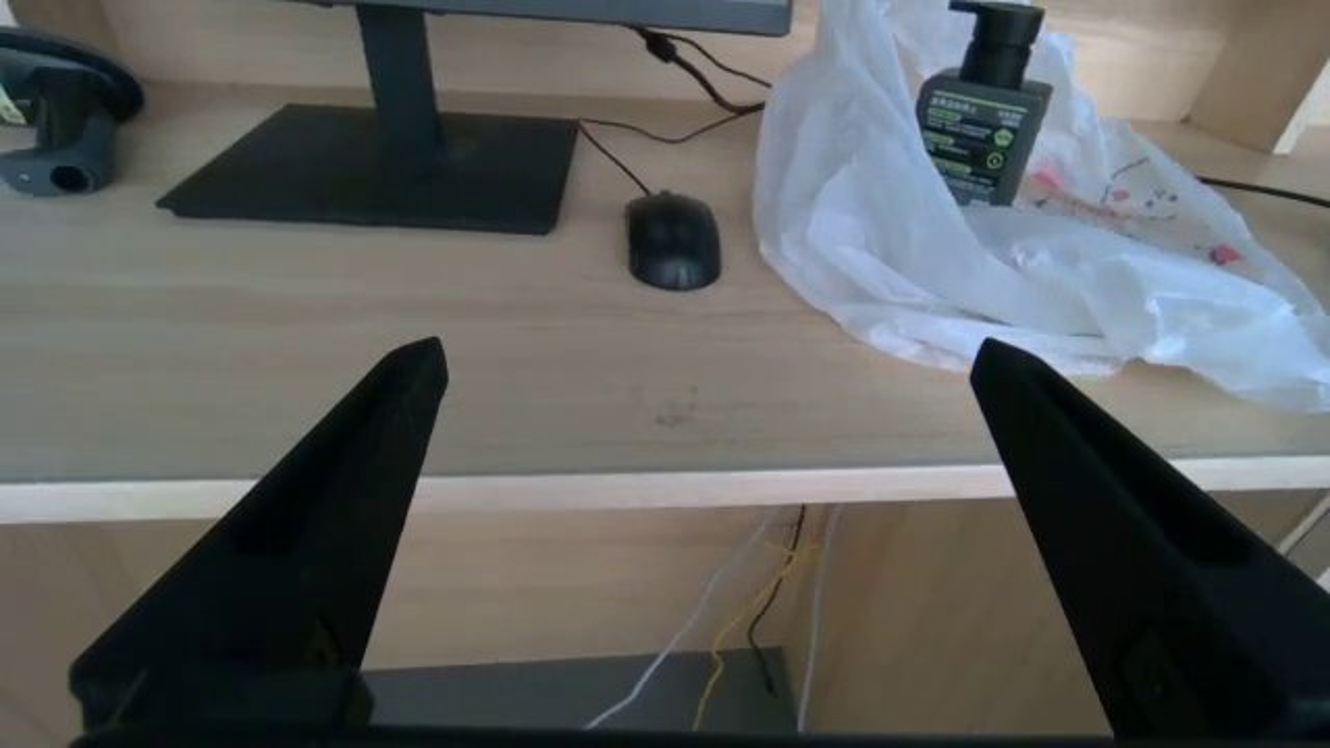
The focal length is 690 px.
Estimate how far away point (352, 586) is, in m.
0.091
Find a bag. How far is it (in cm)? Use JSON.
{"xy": [1110, 273], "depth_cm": 27.2}
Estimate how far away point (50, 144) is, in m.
0.404
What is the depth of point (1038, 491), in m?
0.109
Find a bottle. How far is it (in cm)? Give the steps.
Location: (981, 104)
Edges: (926, 81), (1043, 120)
Size in pixels = √((1043 − 926)² + (120 − 81)²) = 123 px
Real size ≈ 6.4 cm
Depth = focal length × real size ÷ size in pixels = 690 × 6.4 ÷ 123 = 35.9 cm
